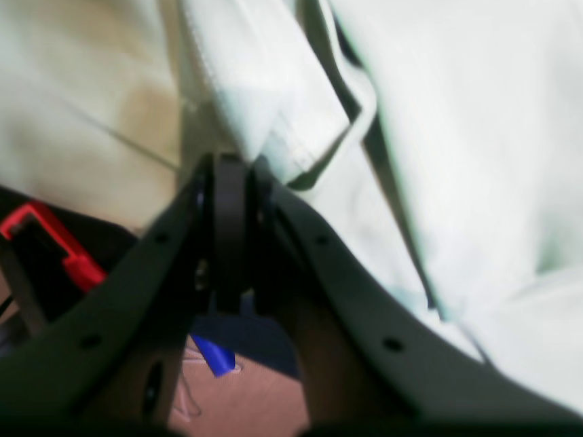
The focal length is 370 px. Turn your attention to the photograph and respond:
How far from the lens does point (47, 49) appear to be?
128mm

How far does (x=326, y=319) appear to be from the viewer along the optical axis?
0.232ft

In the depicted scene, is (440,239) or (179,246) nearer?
(179,246)

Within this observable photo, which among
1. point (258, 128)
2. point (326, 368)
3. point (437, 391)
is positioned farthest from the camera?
point (258, 128)

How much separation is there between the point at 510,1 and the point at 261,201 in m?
0.101

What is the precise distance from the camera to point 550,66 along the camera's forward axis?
13.1 centimetres

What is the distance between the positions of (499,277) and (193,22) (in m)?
0.149

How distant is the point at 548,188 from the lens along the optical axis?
5.79 inches

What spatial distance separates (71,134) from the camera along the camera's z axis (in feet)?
0.460

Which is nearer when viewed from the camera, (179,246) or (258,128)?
(179,246)

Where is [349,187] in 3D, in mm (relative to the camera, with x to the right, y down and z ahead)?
(21, -12, 144)

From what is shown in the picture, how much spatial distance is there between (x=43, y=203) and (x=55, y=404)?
0.164 meters

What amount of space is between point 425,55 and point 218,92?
0.068 meters

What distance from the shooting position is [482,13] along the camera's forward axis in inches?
4.87

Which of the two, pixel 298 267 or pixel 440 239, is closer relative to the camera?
pixel 298 267

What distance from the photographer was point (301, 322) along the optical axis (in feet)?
0.276

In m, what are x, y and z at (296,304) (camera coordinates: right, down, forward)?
(0.001, 0.020, 0.086)

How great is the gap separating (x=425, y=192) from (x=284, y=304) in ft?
0.251

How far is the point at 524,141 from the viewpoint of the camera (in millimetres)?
141

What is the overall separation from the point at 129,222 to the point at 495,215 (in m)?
0.147

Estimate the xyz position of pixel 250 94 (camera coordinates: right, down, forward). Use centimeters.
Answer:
(-1.4, -4.1, 12.0)

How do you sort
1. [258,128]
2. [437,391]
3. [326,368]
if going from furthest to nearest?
1. [258,128]
2. [326,368]
3. [437,391]

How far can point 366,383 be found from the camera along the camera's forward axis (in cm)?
6.0
